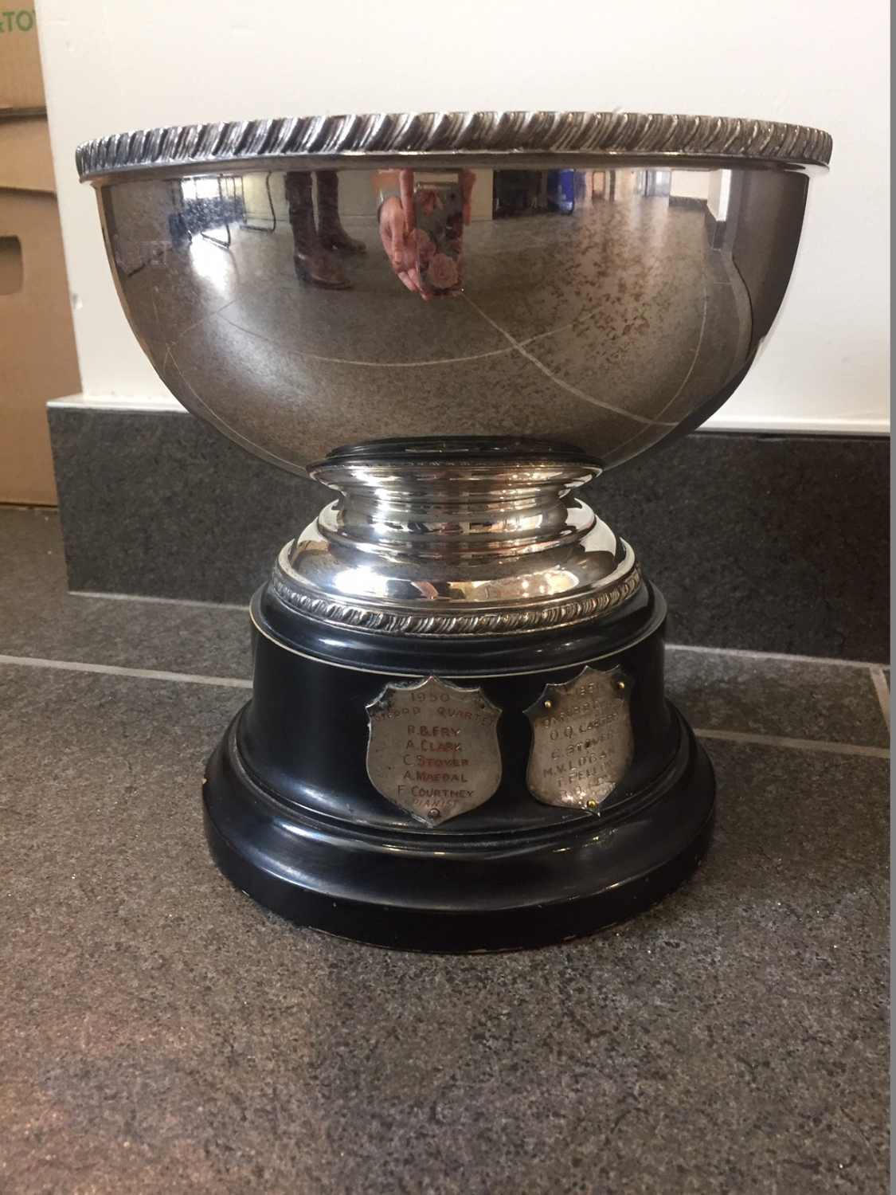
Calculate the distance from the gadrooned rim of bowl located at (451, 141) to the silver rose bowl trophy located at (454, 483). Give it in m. 0.137 metres
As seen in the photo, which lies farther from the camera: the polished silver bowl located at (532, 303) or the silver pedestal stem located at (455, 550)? the silver pedestal stem
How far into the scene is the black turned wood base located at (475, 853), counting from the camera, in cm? 49.1 centimetres
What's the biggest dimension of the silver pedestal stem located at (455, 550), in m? 0.123 metres
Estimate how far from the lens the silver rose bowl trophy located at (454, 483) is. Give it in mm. 496 millimetres
